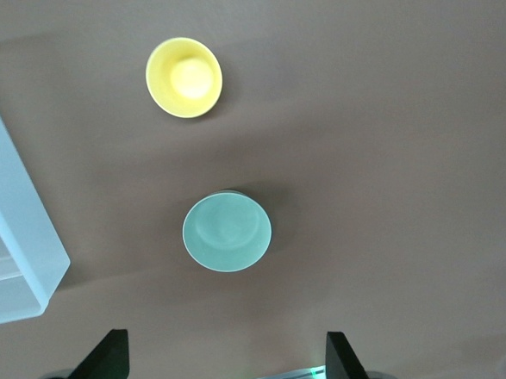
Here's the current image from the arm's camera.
Give me the fingertip distance to the bowl near 184,77.
A) 8.7 inches
B) 13.2 inches
C) 20.1 inches
-> B) 13.2 inches
